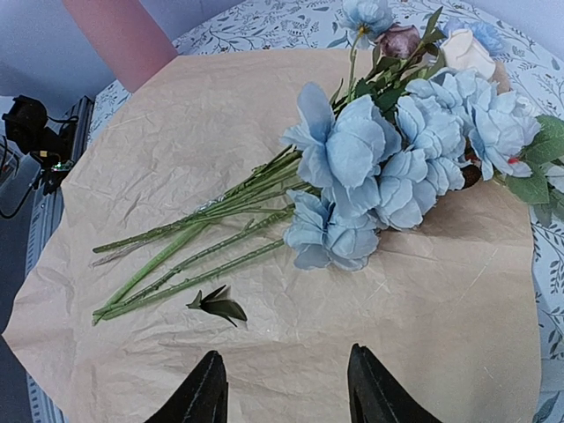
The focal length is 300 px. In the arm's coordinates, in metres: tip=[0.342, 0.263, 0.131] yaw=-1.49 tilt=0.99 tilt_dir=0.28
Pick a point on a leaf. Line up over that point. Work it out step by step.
Leaf: at (531, 189)
Spot straight below the gripper: (330, 363)
Error right in the picture ≈ 0.167 m
Error up in the picture ≈ 0.093 m
Picture right, in the arm's axes = (cos(yaw), sin(yaw)) = (cos(-1.49), sin(-1.49)) = (0.081, -0.997)
Picture up, in the arm's axes = (-sin(yaw), cos(yaw)) = (0.997, 0.081)
Move = error right · picture right + error up · picture up = 0.167 · (0.081, -0.997) + 0.093 · (0.997, 0.081) = (0.106, -0.159) m
Goal = tip + move = (0.342, 0.263) + (0.106, -0.159) = (0.448, 0.104) m
Distance to move = √(0.106² + (-0.159)²) = 0.191 m
Lined up already (within 0.02 m)? 0.191 ≥ 0.02, so no
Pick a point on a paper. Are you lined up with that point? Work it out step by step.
Paper: at (441, 301)
Spot straight below the gripper: (330, 363)
Error right in the picture ≈ 0.079 m
Error up in the picture ≈ 0.033 m
Picture right, in the arm's axes = (cos(yaw), sin(yaw)) = (cos(-1.49), sin(-1.49)) = (0.081, -0.997)
Picture up, in the arm's axes = (-sin(yaw), cos(yaw)) = (0.997, 0.081)
Move = error right · picture right + error up · picture up = 0.079 · (0.081, -0.997) + 0.033 · (0.997, 0.081) = (0.039, -0.076) m
Goal = tip + move = (0.342, 0.263) + (0.039, -0.076) = (0.381, 0.187) m
Distance to move = √(0.039² + (-0.076)²) = 0.085 m
Lined up (within 0.02 m)? 0.085 ≥ 0.02, so no
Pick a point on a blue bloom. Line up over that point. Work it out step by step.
Blue bloom: at (326, 238)
Spot straight below the gripper: (330, 363)
Error right in the picture ≈ 0.004 m
Error up in the picture ≈ 0.083 m
Picture right, in the arm's axes = (cos(yaw), sin(yaw)) = (cos(-1.49), sin(-1.49)) = (0.081, -0.997)
Picture up, in the arm's axes = (-sin(yaw), cos(yaw)) = (0.997, 0.081)
Move = error right · picture right + error up · picture up = 0.004 · (0.081, -0.997) + 0.083 · (0.997, 0.081) = (0.083, 0.003) m
Goal = tip + move = (0.342, 0.263) + (0.083, 0.003) = (0.425, 0.266) m
Distance to move = √(0.083² + 0.003²) = 0.083 m
Lined up already (within 0.02 m)? 0.083 ≥ 0.02, so no
